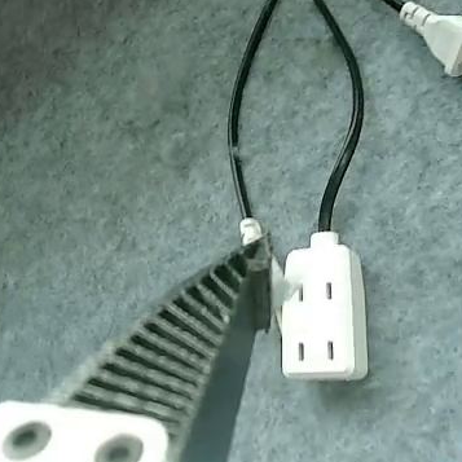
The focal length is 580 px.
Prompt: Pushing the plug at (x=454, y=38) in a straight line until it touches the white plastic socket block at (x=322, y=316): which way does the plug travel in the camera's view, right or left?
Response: Left

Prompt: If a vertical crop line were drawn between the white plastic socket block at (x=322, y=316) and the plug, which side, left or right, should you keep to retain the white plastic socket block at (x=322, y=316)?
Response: Left

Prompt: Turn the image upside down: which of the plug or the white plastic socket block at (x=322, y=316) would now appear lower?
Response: The plug

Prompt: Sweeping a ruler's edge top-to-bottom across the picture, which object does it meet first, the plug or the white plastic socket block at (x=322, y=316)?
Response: The plug

